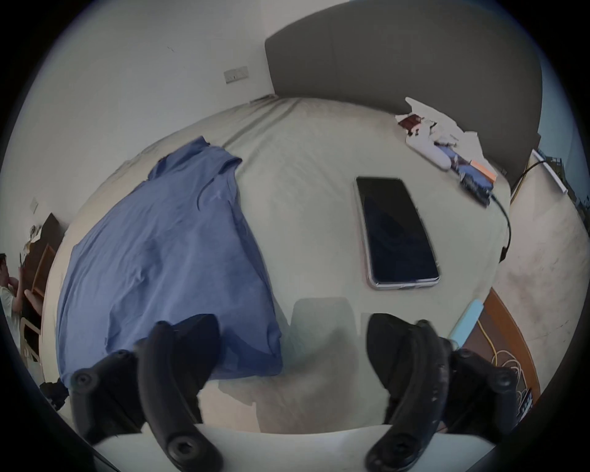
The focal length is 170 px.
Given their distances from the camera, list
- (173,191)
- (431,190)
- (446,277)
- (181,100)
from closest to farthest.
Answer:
(446,277)
(431,190)
(173,191)
(181,100)

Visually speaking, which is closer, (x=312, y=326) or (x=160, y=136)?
(x=312, y=326)

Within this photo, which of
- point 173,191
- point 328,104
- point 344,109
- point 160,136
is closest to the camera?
point 173,191

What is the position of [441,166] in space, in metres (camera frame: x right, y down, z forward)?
(0.266, -0.128, 0.228)

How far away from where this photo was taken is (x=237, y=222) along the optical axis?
0.215m

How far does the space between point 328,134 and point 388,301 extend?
36.5cm

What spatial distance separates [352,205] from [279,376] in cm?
19.0

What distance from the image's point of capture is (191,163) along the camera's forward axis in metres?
0.354

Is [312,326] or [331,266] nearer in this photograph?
[312,326]

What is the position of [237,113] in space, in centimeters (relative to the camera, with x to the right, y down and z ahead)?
(-30.3, -63.9, 73.2)

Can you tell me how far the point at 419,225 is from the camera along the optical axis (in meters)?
0.161

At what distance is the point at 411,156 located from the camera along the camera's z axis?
10.26 inches

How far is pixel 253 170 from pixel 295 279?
21.6cm

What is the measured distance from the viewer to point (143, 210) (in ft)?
0.874

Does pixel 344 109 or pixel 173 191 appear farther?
pixel 344 109

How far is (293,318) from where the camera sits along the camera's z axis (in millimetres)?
131

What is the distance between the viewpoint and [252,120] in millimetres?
538

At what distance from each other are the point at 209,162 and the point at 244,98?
43.14 inches

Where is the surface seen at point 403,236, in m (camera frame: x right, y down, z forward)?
(0.110, 0.000, 0.157)

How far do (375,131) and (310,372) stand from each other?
0.463 m

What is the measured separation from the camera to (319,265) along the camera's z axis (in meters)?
0.158

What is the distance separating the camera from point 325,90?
2.071 feet

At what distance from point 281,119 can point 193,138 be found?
38.9 cm
